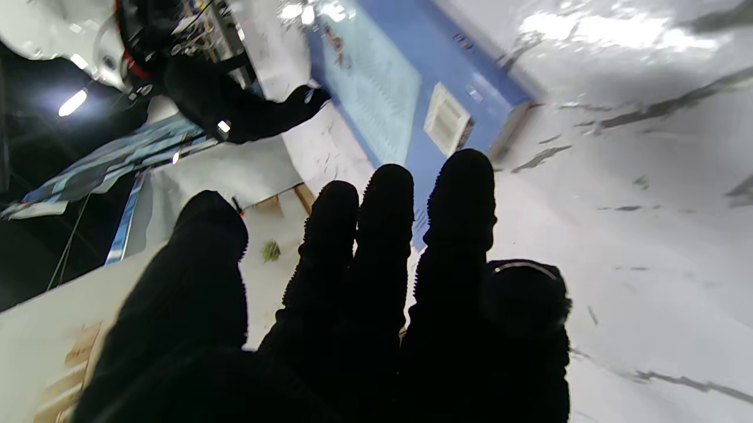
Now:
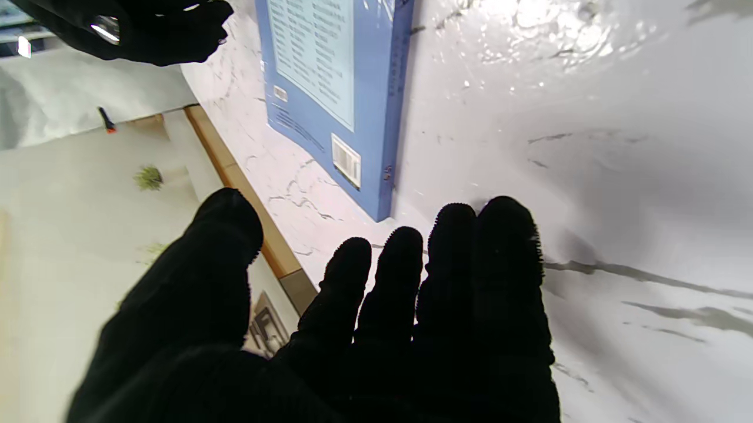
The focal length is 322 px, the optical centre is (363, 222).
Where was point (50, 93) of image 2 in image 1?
[196, 186]
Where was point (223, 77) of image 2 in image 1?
[327, 171]
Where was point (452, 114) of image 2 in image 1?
[534, 233]
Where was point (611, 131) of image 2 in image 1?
[682, 270]
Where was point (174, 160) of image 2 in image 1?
[288, 234]
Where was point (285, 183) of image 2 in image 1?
hidden
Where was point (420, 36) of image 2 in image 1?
[496, 173]
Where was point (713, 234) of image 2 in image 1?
out of view
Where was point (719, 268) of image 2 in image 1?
out of view
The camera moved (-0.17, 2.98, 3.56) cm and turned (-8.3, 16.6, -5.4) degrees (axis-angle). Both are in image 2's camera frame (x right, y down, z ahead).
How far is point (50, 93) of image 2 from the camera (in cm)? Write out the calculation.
Match in image 1: (196, 186)
Lens distortion: small
Without the rotation = (196, 186) rotated by (8.3, -16.6, 5.4) degrees = (51, 97)
Disparity in y = 97 - 93 = 4 px, too small to triangulate
Depth by eye ≈ 196.5 cm
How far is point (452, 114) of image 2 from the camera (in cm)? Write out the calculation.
Match in image 1: (534, 233)
Lens distortion: small
Without the rotation = (534, 233) rotated by (8.3, -16.6, 5.4) degrees = (429, 198)
Disparity in y = 198 - 114 = 84 px
Pixels from centre = 198 - 222 = -24 px
Depth = (focal length × move down - pixels from centre × move ahead) / disparity = (322 × 2.98 - (-24) × 3.56) / 84 = (959.56 - (-85.44)) / 84 = 1045 / 84 = 12.4 cm
